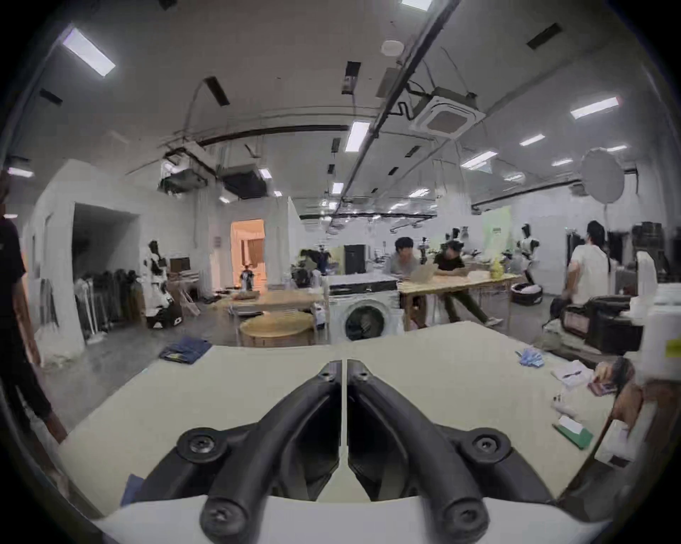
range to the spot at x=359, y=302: 1.58 m
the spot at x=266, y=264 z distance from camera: 6.09 m
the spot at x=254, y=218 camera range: 5.91 m
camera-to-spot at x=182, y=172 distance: 3.71 m
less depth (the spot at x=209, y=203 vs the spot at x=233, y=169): the spot at x=233, y=169
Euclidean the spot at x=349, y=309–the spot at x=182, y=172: 5.45 m
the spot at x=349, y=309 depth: 1.57 m
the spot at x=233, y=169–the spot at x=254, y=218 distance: 1.86 m
